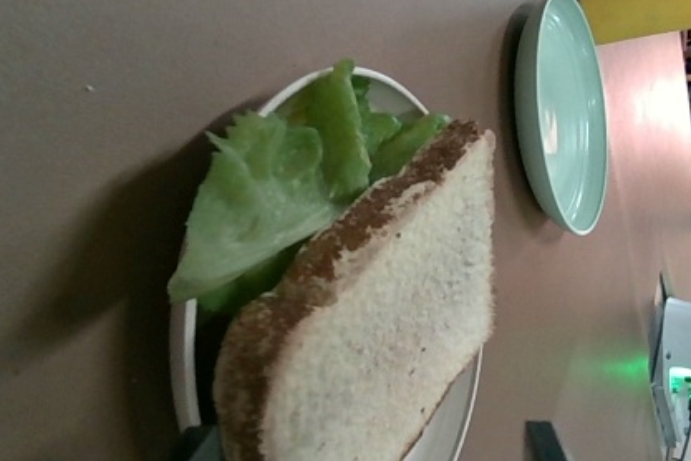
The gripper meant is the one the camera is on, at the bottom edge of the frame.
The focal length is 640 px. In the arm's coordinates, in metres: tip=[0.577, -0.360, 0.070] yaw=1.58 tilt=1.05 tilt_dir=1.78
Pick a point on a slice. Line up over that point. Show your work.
Slice: pixel (335, 370)
Going straight down, the gripper lands at: (275, 430)
Gap right in the picture ≈ 0.023 m
Gap up in the picture ≈ 0.013 m
Picture right, in the arm's axes = (cos(yaw), sin(yaw)) = (cos(1.58), sin(1.58)) = (-0.009, 1.000)
Picture up, in the arm's axes = (-sin(yaw), cos(yaw)) = (-1.000, -0.009)
Move = gap right · picture right + gap up · picture up = 0.023 · (-0.009, 1.000) + 0.013 · (-1.000, -0.009) = (-0.013, 0.023) m
Goal = tip + move = (0.577, -0.360) + (-0.013, 0.023) = (0.564, -0.337) m
Length of the move = √((-0.013)² + 0.023²) = 0.026 m
Already lined up (within 0.02 m)? 0.026 ≥ 0.02, so no
